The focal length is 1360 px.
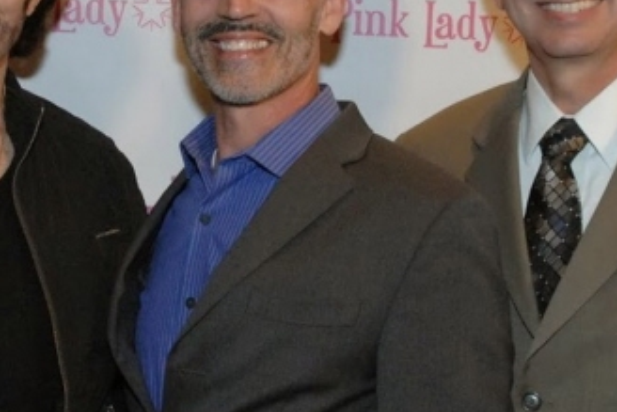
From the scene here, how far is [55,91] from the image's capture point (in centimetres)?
289

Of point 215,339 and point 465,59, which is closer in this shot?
point 215,339

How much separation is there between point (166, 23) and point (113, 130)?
0.84 ft

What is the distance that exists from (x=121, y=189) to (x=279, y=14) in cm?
52

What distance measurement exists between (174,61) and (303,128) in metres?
0.84

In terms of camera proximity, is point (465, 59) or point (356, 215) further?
point (465, 59)

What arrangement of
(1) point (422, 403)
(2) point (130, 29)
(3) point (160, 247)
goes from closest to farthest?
(1) point (422, 403) < (3) point (160, 247) < (2) point (130, 29)

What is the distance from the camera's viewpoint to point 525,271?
215 centimetres

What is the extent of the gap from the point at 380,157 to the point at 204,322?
1.24ft

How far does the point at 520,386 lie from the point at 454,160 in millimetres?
466

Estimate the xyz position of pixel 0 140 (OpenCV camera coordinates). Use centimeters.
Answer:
(-54, -12, 238)

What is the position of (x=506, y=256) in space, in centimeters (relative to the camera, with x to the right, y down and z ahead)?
(32, 8, 218)

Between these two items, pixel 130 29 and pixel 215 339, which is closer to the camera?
pixel 215 339

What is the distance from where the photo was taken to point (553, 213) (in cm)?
220

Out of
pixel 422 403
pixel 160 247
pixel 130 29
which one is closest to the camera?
pixel 422 403

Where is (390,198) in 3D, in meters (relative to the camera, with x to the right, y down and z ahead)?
(0.12, -0.01, 2.01)

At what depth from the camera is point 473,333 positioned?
1.92 m

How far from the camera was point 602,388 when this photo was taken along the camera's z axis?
2.07m

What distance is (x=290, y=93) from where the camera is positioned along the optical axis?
87.2 inches

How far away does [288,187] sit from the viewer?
6.69 ft

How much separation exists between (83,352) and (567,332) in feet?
2.60

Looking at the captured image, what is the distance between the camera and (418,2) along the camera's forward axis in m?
2.92

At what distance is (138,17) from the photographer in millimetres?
2880
